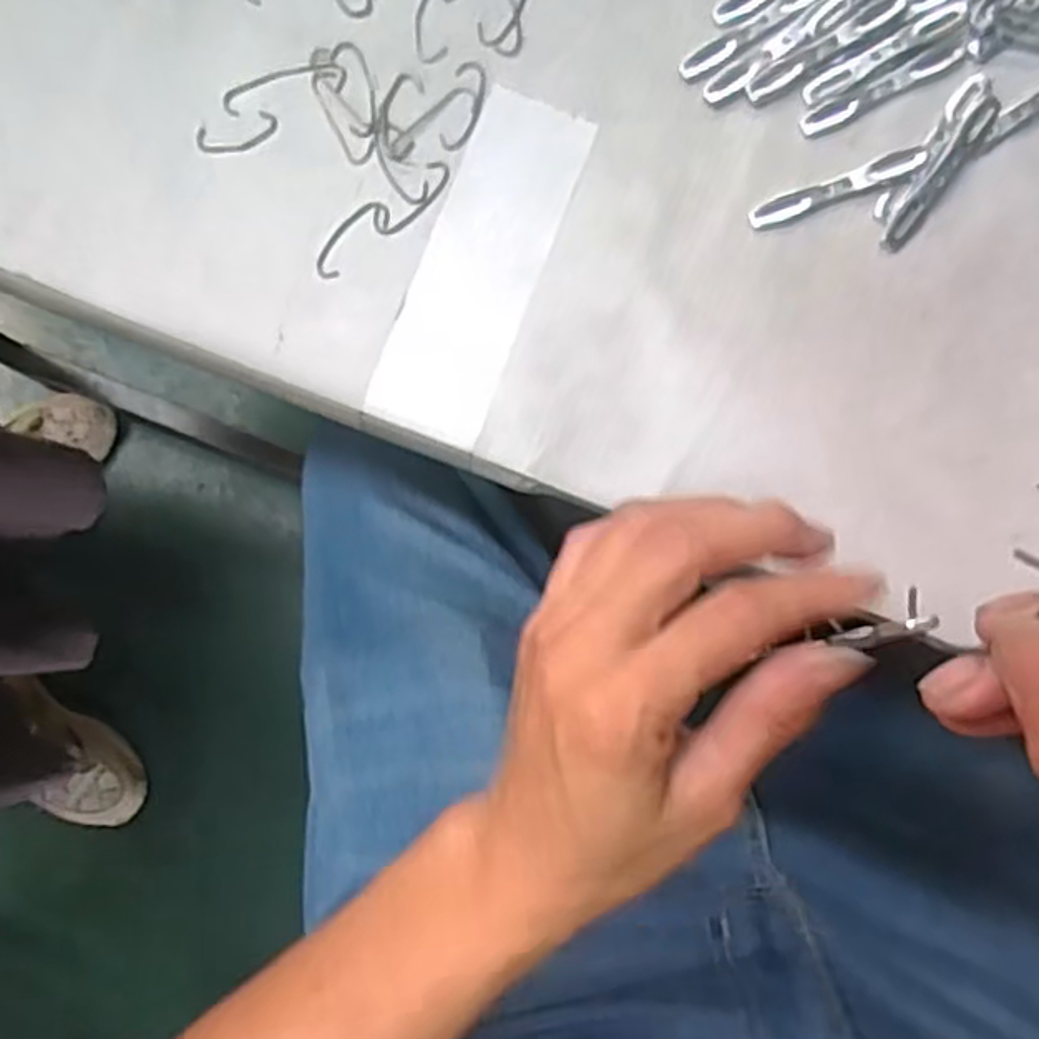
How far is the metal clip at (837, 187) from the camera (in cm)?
36.4
